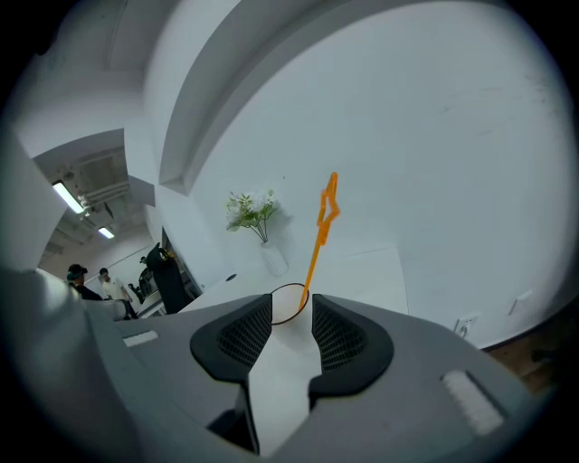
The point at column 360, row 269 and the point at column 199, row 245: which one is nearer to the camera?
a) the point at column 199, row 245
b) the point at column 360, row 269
b
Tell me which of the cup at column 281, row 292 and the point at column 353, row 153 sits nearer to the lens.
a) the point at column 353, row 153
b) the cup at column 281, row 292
b
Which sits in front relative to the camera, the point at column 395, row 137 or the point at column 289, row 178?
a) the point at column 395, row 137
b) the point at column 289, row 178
a
